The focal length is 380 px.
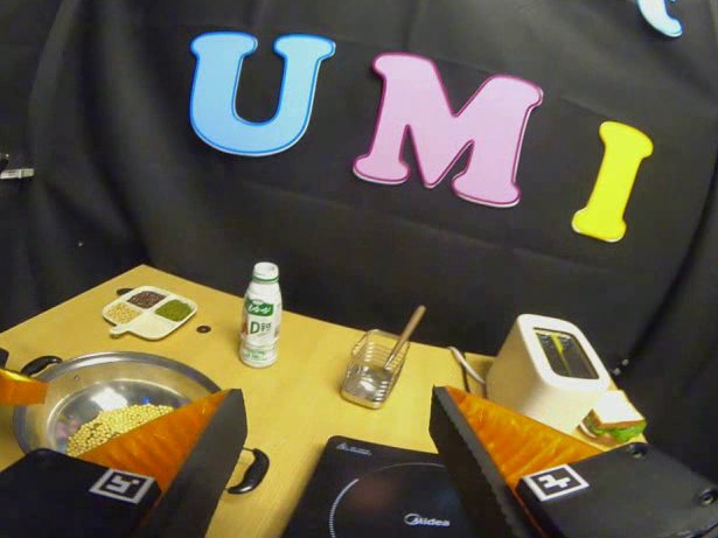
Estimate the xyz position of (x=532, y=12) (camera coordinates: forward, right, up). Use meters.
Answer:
(0.641, 0.445, 0.691)

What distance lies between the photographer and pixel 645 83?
669 millimetres

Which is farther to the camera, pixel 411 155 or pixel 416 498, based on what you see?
pixel 411 155

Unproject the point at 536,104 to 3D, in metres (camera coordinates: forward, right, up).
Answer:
(0.729, 0.423, 0.421)

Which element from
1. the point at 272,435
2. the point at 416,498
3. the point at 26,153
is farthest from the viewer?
the point at 26,153

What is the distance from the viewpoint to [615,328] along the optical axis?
37.00 inches

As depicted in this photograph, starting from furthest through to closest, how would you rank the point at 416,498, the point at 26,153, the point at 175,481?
the point at 26,153 > the point at 416,498 > the point at 175,481

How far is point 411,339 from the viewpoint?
3.213ft

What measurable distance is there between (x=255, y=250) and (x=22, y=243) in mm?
674

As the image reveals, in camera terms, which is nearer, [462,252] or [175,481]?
[175,481]

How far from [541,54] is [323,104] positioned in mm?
551

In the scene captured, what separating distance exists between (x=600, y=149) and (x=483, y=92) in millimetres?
346

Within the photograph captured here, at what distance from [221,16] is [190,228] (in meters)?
0.570

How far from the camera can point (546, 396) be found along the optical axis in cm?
48.9

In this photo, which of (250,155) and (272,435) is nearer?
(272,435)

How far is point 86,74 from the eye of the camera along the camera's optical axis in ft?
1.937

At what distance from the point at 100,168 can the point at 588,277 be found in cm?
128.4

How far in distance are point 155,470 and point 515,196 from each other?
35.12 inches

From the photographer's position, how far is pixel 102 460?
8.0 centimetres

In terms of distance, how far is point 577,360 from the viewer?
1.767 ft

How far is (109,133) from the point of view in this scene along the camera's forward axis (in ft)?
2.206

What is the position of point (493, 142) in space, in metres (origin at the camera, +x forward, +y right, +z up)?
(0.778, 0.313, 0.319)

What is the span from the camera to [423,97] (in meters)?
0.747
